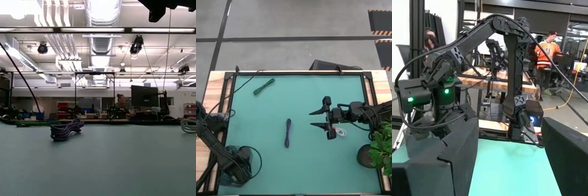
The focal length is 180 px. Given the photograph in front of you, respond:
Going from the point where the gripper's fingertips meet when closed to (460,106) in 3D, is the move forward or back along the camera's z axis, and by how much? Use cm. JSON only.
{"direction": "forward", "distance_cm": 39.1}

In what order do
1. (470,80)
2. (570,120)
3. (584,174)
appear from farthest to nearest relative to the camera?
(570,120) > (470,80) > (584,174)

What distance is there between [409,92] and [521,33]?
1.095ft

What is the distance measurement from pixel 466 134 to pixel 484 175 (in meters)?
0.41

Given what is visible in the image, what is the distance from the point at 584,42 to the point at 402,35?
384.0cm

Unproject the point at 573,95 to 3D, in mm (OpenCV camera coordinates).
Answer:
(1949, -57, 4019)

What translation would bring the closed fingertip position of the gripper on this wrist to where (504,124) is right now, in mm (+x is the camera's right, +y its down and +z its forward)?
(42, 89, 606)

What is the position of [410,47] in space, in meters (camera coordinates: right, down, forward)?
(-0.246, -0.157, 0.558)

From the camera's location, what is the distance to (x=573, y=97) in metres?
3.98

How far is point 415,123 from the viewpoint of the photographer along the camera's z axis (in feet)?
1.50

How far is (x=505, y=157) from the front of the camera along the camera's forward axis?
0.52 meters

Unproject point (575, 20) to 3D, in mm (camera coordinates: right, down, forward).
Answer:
(1855, -1674, 3716)

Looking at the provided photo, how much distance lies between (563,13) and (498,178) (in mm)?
4129

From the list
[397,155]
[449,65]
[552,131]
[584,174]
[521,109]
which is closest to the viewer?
[584,174]

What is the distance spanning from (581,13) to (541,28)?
87.6 cm

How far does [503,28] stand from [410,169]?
0.49 metres

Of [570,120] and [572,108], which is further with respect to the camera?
[572,108]

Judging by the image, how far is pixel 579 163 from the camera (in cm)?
6.8

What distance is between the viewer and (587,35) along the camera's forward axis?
377.4 centimetres

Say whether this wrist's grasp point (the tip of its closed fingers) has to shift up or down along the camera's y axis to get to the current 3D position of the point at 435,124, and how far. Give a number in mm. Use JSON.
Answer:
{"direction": "down", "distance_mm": 51}

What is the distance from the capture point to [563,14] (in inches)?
145.40

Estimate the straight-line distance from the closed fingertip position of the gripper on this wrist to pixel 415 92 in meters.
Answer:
0.36

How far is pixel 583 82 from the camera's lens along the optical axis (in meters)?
3.95

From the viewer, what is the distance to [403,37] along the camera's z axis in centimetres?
354.0

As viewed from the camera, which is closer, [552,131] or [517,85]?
[552,131]

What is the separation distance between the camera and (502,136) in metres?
0.62

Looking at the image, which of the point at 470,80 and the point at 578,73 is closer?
the point at 470,80
